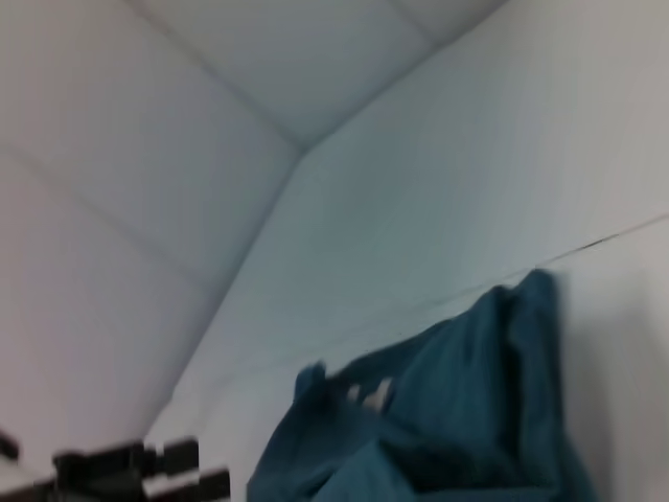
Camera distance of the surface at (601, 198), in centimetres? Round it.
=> 46 cm.
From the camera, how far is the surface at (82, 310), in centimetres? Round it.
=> 95 cm.
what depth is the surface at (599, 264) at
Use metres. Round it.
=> 0.42 m.
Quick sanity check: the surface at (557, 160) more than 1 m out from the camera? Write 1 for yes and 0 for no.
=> 0
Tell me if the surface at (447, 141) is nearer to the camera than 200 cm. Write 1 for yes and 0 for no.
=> 1
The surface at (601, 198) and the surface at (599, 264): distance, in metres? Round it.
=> 0.07 m.
